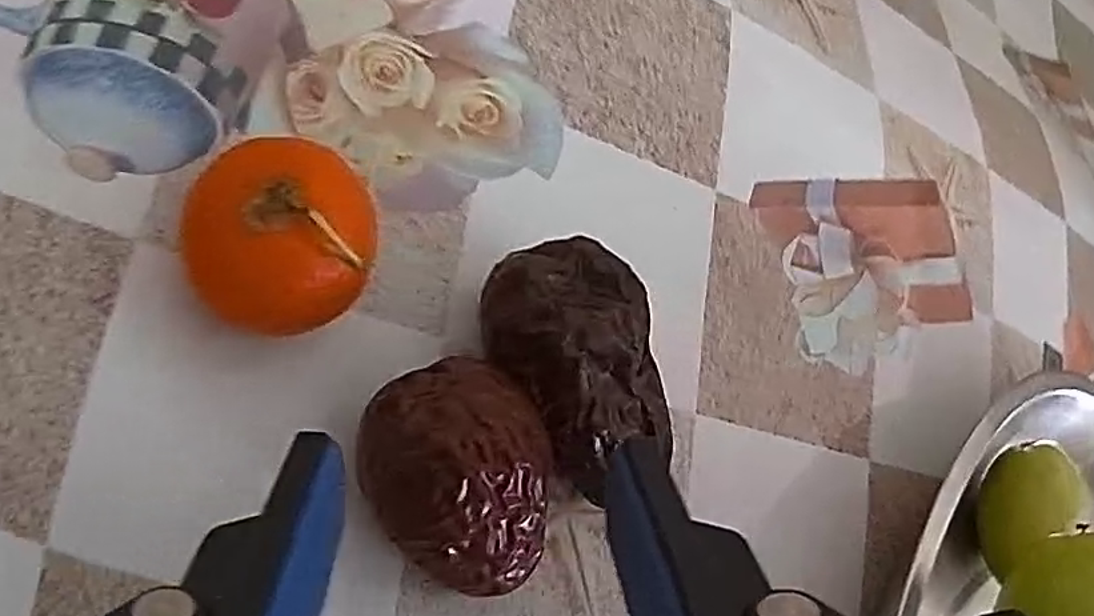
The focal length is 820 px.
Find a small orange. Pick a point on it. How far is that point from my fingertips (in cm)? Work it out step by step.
Where the fingertips would meet: pixel (464, 451), depth: about 13.1 cm
Small orange: pixel (279, 223), depth: about 13.4 cm
Forward = object depth - fingertip depth = 13.4 - 13.1 = 0.3 cm
Right of the fingertips: about -3.1 cm
Down from the fingertips: about -3.7 cm
Distance = sqrt(forward^2 + right^2 + down^2) = sqrt(0.3^2 + (-3.1)^2 + (-3.7)^2) = 4.8 cm
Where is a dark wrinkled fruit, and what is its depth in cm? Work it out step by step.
Position in the image: (449, 446)
Edges: (382, 520), (547, 437)
Apparent size = sqrt((547 - 382)^2 + (520 - 437)^2) = 185 px
Physical size: about 3.2 cm
Depth = focal length * physical size / apparent size = 820 * 3.2 / 185 = 14.2 cm
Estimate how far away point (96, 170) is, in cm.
15.3
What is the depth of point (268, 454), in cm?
14.8
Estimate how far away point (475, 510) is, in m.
0.133
